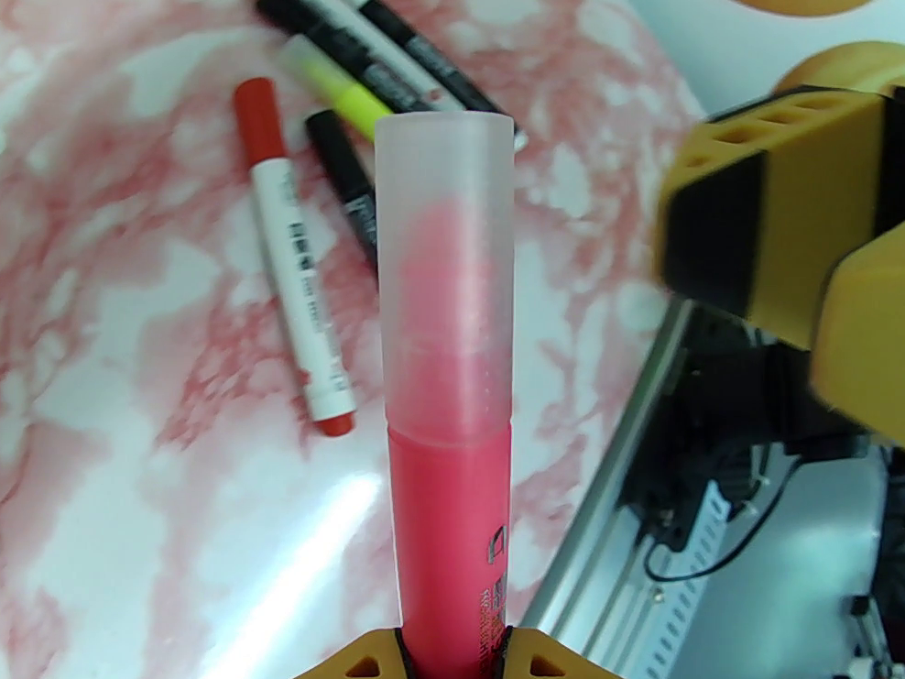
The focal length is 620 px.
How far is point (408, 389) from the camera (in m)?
0.067
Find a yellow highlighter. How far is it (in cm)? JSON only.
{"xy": [300, 57], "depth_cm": 24.4}
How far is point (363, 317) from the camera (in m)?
0.251
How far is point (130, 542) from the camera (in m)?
0.178
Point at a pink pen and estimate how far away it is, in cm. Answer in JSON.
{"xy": [443, 164], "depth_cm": 6.0}
